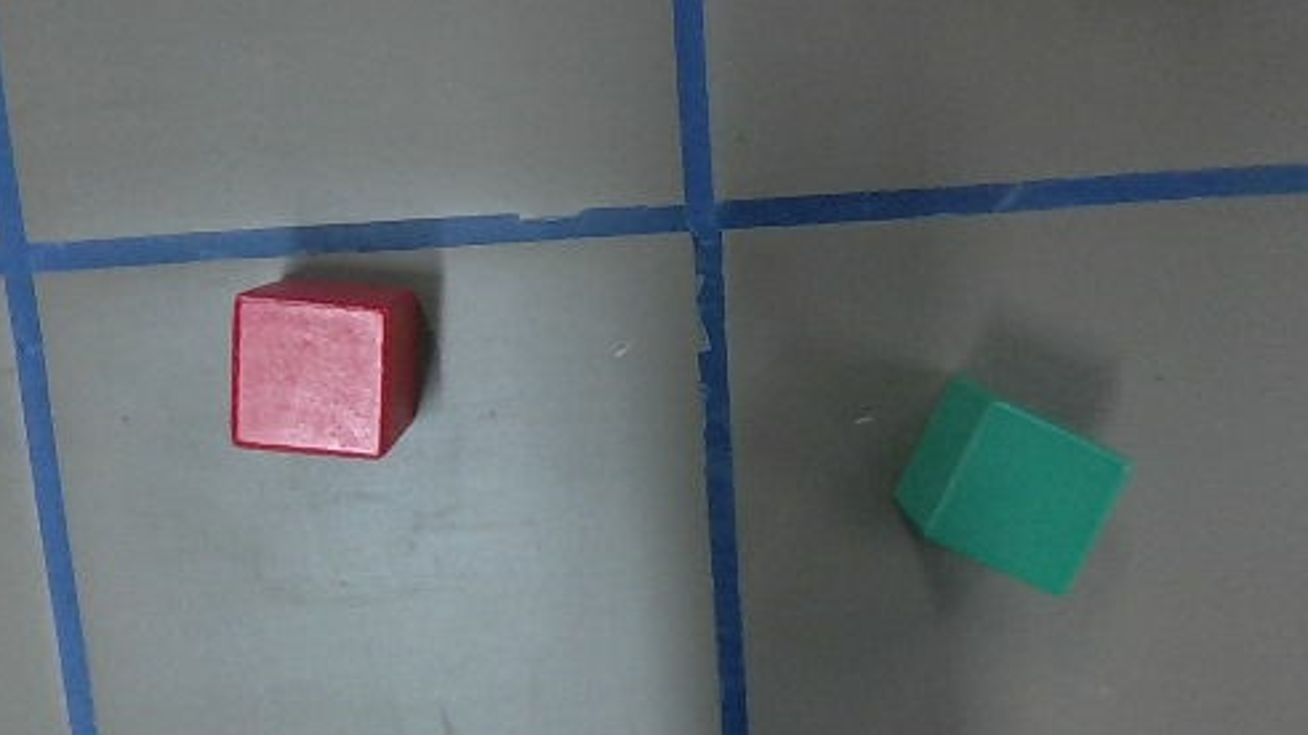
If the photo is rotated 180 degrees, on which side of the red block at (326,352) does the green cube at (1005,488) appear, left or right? Left.
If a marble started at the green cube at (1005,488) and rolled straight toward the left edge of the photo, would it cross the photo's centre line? Yes.
